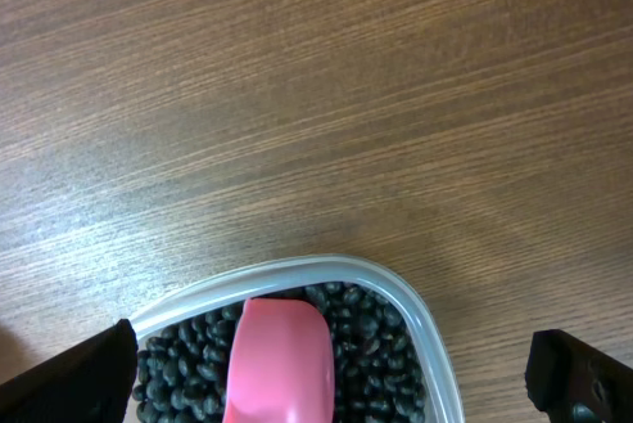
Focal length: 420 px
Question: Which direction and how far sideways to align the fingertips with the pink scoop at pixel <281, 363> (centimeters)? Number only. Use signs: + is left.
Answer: +2.3

